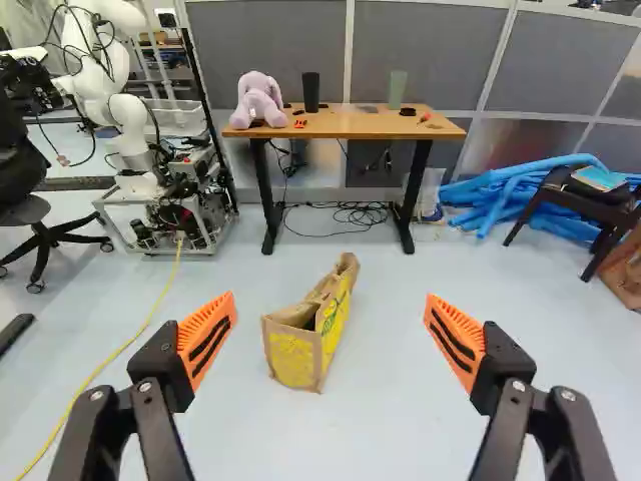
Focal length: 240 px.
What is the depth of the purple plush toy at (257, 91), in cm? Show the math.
True size: about 21.1 cm
Edge pixels: (257, 71), (258, 120)
Size in the image = sqrt((258 - 257)^2 + (120 - 71)^2) = 49 px
Distance from the camera = focal length * true size / size in the image = 240 * 21.1 / 49 = 103.3 cm
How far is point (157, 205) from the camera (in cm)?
129.7
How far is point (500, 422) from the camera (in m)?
0.091
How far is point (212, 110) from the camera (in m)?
1.501
